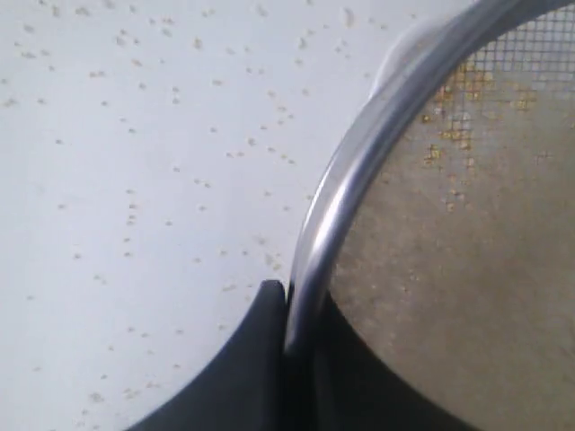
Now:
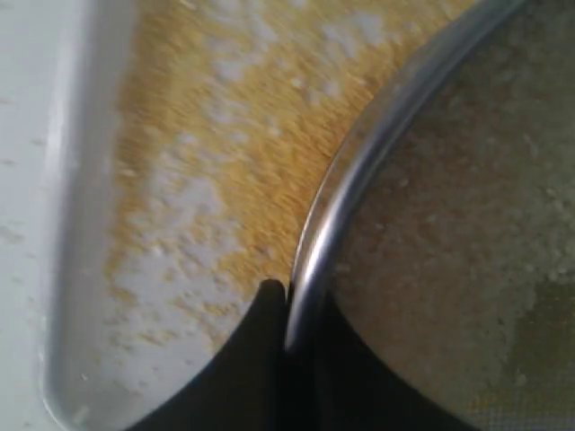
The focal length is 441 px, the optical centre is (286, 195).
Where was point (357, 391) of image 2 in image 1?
on the gripper
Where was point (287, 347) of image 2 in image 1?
on the gripper
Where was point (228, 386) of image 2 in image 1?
on the gripper
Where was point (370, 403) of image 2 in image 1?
on the gripper
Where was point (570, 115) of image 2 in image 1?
out of view
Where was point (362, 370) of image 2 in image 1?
on the gripper
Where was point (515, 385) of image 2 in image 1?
out of view
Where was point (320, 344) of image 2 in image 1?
on the gripper
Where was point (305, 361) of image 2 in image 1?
on the gripper
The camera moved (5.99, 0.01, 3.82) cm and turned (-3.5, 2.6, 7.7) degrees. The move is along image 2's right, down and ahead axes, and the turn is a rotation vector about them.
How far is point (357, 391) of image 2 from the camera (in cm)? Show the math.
In image 1: it moves with the camera, so can't triangulate
Depth ≈ 6.8 cm
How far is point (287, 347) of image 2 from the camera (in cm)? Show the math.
In image 1: it moves with the camera, so can't triangulate
Depth ≈ 8.9 cm
